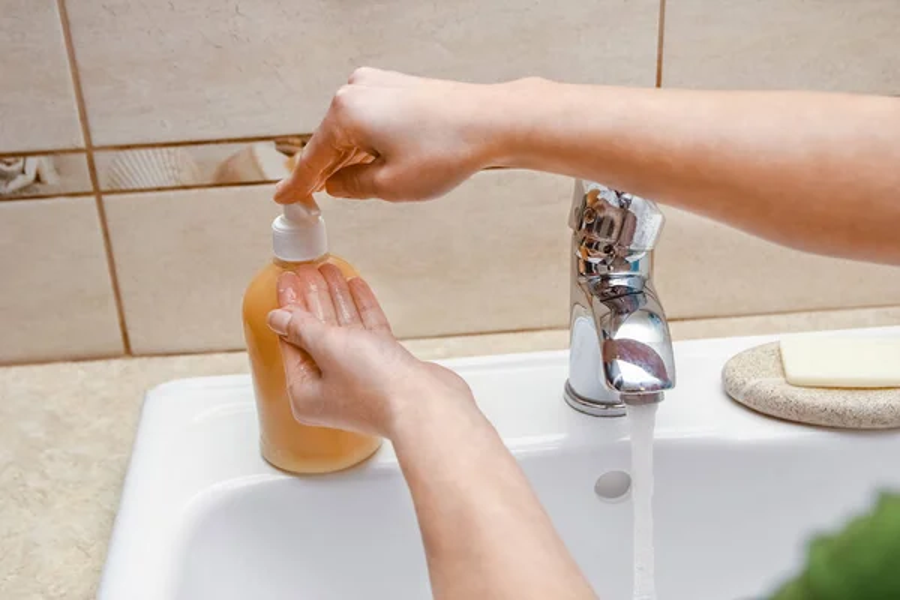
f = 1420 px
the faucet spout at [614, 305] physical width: 5.5cm
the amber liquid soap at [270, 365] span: 17.1cm
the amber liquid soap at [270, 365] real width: 8.6cm
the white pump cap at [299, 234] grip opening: 3.7cm
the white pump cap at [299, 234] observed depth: 89.1cm
